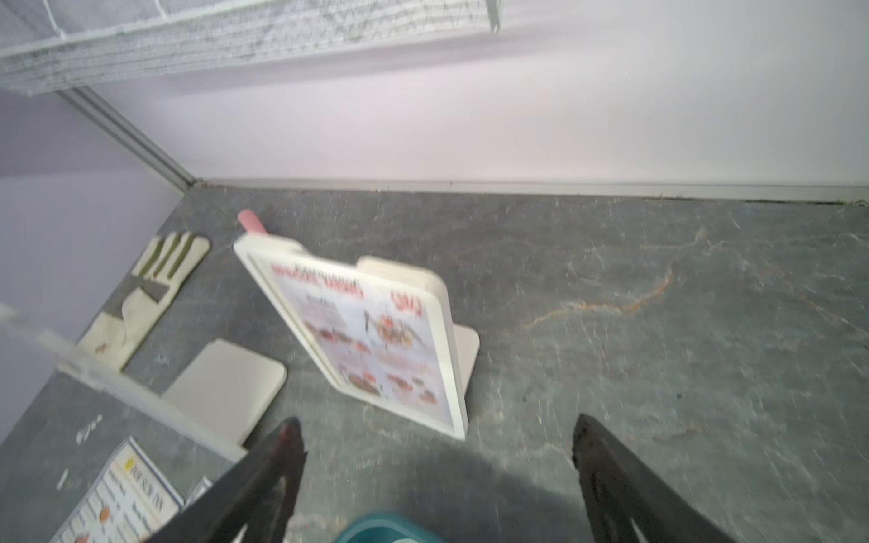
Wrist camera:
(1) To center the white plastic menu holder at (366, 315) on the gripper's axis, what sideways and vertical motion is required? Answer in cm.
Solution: It's 5.2 cm to the left and 4.1 cm down.
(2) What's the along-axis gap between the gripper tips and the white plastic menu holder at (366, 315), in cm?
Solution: Looks like 11.8 cm.
